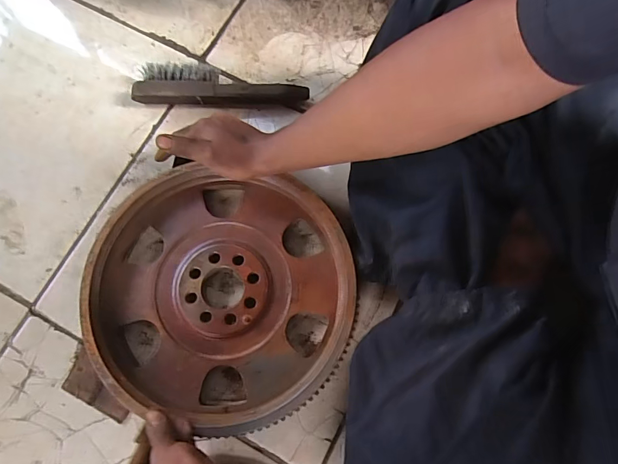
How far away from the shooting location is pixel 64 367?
0.474 meters

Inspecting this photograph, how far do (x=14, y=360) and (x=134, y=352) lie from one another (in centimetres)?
14.0

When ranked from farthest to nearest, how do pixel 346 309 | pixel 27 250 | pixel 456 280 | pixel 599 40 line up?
1. pixel 27 250
2. pixel 346 309
3. pixel 456 280
4. pixel 599 40

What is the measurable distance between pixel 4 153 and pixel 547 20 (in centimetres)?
62.7

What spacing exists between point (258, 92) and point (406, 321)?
0.353m

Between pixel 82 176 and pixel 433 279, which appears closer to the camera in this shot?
pixel 433 279

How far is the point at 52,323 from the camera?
490mm

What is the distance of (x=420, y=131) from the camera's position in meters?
0.330

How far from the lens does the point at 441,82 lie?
293 mm

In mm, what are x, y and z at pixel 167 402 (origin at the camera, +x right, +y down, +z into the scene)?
(-160, 193, 449)

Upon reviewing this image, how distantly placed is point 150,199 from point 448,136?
350mm

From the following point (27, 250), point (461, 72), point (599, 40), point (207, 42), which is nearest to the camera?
point (599, 40)

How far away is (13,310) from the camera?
1.610ft

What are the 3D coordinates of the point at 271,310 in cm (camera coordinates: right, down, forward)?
(-4.5, 9.3, 47.2)

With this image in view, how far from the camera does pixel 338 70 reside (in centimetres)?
58.2

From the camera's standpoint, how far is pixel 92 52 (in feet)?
1.882

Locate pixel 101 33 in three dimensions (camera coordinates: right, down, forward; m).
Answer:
(-0.304, -0.290, 0.580)

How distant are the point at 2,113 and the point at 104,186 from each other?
0.178 meters

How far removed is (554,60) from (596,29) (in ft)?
0.088

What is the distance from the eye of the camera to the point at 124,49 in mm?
575

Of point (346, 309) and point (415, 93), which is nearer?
point (415, 93)

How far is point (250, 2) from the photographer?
598mm

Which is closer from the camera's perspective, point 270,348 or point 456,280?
point 456,280
